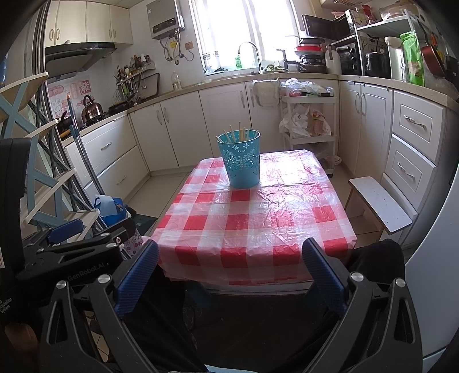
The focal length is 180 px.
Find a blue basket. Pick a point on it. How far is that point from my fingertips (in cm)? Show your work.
Where the fingertips would meet: pixel (232, 240), depth ≈ 12.9 cm
Blue basket: pixel (241, 157), depth ≈ 49.0 cm
Ahead = object depth - fingertip depth = 49.0 - 12.9 = 36.1 cm
Right of the fingertips ≈ 2.9 cm
Down from the fingertips ≈ -13.4 cm
Total distance = sqrt(ahead^2 + right^2 + down^2) = sqrt(36.1^2 + 2.9^2 + (-13.4)^2) = 38.6 cm
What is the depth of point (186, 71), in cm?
155.2
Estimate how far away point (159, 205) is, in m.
1.340
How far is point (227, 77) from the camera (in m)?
1.516
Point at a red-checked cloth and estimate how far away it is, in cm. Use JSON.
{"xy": [222, 235], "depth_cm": 40.6}
